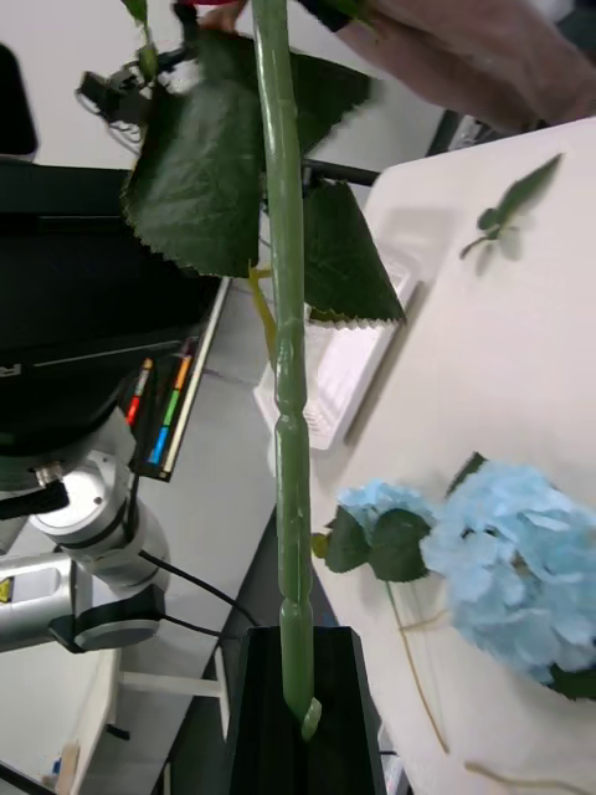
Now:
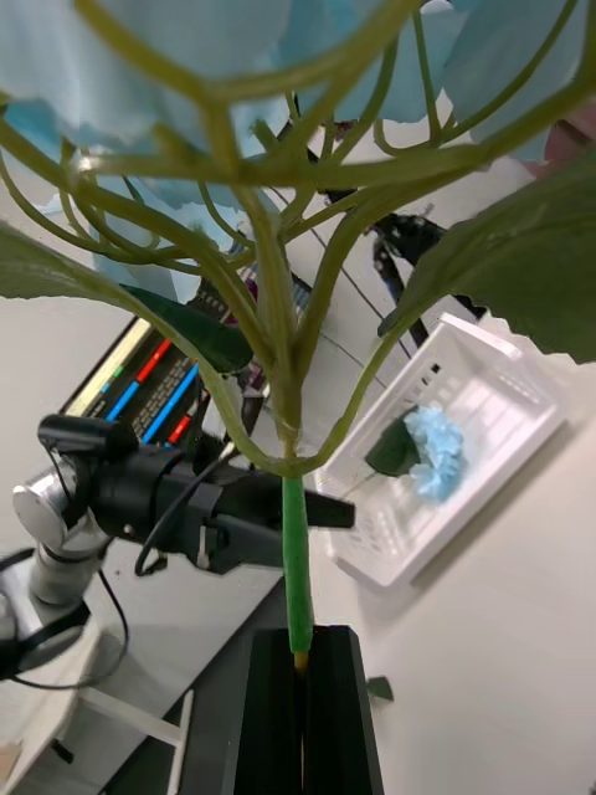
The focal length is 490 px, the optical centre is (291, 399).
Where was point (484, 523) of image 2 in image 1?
[384, 378]
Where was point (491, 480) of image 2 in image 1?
[378, 343]
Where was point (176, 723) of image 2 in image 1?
[214, 678]
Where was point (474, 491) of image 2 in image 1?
[369, 355]
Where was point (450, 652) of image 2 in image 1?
[378, 474]
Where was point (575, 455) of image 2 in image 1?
[430, 304]
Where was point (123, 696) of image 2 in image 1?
[158, 673]
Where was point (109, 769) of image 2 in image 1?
[167, 740]
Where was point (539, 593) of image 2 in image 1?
[423, 406]
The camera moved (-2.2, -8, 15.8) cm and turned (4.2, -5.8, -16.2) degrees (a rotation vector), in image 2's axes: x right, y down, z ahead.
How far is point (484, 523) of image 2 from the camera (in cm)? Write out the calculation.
Same point in image 1: (384, 378)
Lens distortion: small
Corrected for the turn = (384, 378) rotated by (-4.2, 5.8, 16.2) degrees = (433, 448)
Disparity in y = 448 - 523 = -75 px
Pixels from centre = 448 - 399 = 49 px
Depth = (focal length * move down - pixels from centre * move ahead) / disparity = (490 * (-8) - 49 * 15.8) / (-75) = (-3920 - 774.2) / (-75) = -4694.2 / (-75) = 62.6 cm
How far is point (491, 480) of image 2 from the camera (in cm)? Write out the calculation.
Same point in image 1: (378, 343)
Lens distortion: small
Corrected for the turn = (378, 343) rotated by (-4.2, 5.8, 16.2) degrees = (437, 412)
Disparity in y = 412 - 480 = -68 px
Pixels from centre = 412 - 399 = 13 px
Depth = (focal length * move down - pixels from centre * move ahead) / disparity = (490 * (-8) - 13 * 15.8) / (-68) = (-3920 - 205.4) / (-68) = -4125.4 / (-68) = 60.7 cm
